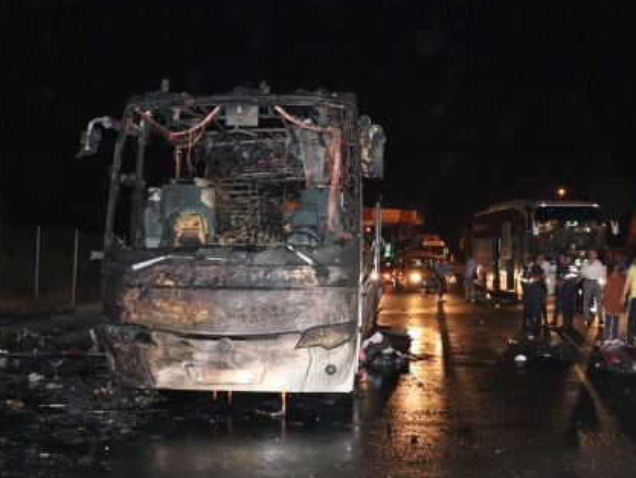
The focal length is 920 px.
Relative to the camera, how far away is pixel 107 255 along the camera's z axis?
919cm

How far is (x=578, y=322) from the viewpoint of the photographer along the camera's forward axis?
70.8ft

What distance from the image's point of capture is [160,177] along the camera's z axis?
11.5m

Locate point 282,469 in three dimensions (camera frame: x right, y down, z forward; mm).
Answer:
(-276, 1811, 7206)

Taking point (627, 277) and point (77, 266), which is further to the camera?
point (77, 266)

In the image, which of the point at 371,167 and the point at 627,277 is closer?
the point at 371,167

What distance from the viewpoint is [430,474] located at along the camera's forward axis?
7.06m

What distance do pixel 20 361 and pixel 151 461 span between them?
5724 mm

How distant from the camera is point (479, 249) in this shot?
132ft

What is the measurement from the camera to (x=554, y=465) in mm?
7371

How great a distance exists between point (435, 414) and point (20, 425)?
13.8 ft

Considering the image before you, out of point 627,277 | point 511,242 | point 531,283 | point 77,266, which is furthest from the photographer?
point 511,242

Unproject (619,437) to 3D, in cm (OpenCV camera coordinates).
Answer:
(280, 184, 850)

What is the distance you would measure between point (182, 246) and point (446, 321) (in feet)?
43.2

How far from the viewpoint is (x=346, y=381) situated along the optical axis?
8.92 m

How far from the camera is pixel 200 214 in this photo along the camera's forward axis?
10284 millimetres

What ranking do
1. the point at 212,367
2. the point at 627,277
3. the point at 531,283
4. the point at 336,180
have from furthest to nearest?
1. the point at 531,283
2. the point at 627,277
3. the point at 336,180
4. the point at 212,367

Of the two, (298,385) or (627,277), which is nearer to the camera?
(298,385)

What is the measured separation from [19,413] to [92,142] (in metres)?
2.94

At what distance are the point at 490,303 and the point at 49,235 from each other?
45.8 feet

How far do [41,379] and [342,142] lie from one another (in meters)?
4.86

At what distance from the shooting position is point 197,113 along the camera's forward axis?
35.7 feet

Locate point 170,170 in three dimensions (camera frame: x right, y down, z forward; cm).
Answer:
(-197, -92, 1221)
